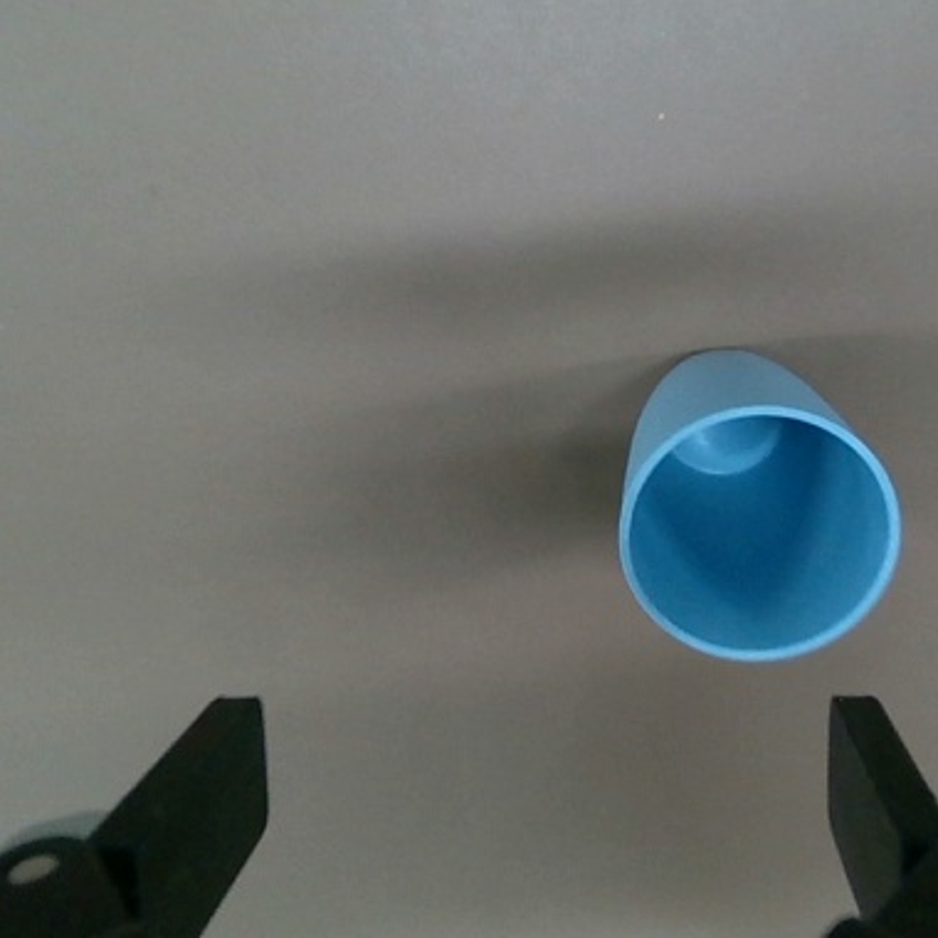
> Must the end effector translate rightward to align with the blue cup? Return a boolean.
True
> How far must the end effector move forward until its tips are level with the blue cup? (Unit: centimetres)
18.1 cm.
